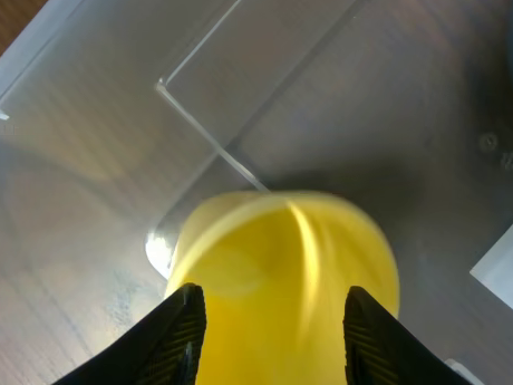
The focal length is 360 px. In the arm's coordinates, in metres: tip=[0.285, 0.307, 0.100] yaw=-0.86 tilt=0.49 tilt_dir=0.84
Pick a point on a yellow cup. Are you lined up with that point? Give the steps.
Yellow cup: pixel (277, 250)
Where the gripper would land: (283, 260)
Error right in the picture ~ -0.003 m
Error up in the picture ~ 0.005 m
Picture right, in the arm's axes = (cos(yaw), sin(yaw)) = (cos(-0.86), sin(-0.86)) = (0.652, -0.758)
Picture up, in the arm's axes = (-sin(yaw), cos(yaw)) = (0.758, 0.652)
Move = error right * picture right + error up * picture up = -0.003 * (0.652, -0.758) + 0.005 * (0.758, 0.652) = (0.002, 0.006) m
New position = tip + move = (0.285, 0.307) + (0.002, 0.006) = (0.287, 0.313) m
Distance to move = sqrt(0.002**2 + 0.006**2) = 0.006 m
Lined up (within 0.02 m)? 0.006 < 0.02, so yes
